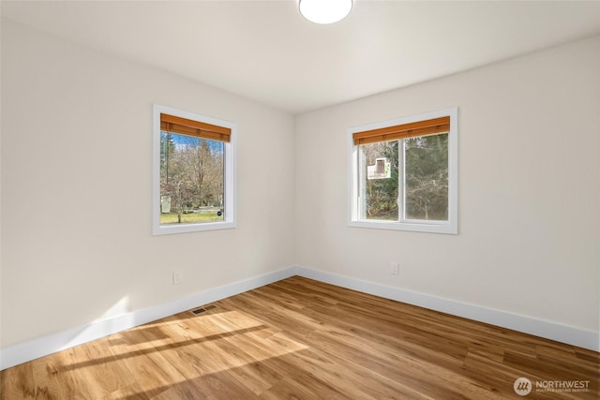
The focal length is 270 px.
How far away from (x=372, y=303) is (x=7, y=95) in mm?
3707

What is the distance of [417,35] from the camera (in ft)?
7.02

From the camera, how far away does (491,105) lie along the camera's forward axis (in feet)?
8.47

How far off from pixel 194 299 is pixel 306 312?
1.24 metres

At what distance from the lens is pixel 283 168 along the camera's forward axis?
13.4ft

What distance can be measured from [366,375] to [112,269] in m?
2.29

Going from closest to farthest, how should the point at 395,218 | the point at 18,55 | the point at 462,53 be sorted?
1. the point at 18,55
2. the point at 462,53
3. the point at 395,218

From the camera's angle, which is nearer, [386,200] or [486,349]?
[486,349]

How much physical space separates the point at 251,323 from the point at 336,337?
83 centimetres

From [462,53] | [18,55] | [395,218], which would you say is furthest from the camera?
[395,218]

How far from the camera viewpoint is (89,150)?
230cm

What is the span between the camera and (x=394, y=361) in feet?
6.62

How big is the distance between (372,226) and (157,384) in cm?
262

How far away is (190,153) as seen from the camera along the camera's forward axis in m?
3.11

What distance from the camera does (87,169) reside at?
7.52ft

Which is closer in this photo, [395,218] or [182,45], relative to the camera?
[182,45]

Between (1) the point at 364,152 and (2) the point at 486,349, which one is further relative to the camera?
(1) the point at 364,152

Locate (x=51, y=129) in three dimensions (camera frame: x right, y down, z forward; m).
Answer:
(-1.95, -0.55, 2.12)

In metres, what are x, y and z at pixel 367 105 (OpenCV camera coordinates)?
(0.87, -1.21, 3.44)

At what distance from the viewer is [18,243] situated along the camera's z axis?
1.98 m

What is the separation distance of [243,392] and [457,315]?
88.3 inches

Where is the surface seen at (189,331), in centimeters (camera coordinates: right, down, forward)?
(-100, 120, 247)

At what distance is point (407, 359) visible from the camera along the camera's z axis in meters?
2.04
